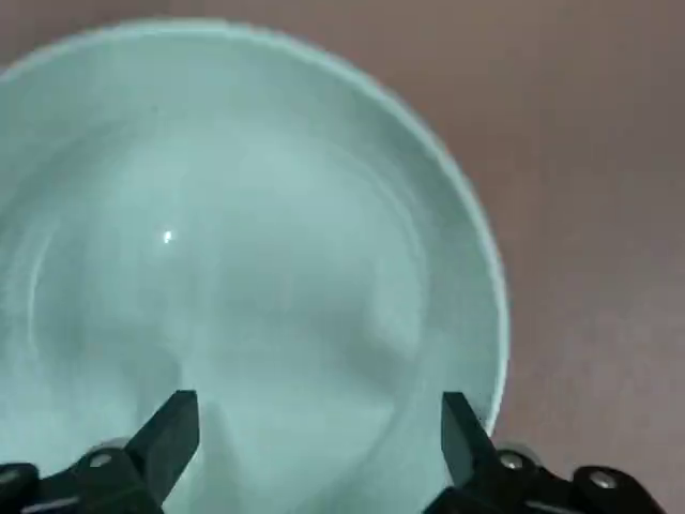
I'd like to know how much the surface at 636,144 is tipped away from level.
roughly 0 degrees

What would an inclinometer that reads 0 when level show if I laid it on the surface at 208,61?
roughly 60 degrees

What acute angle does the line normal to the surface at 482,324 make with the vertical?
roughly 53 degrees

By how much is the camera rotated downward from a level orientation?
roughly 81 degrees

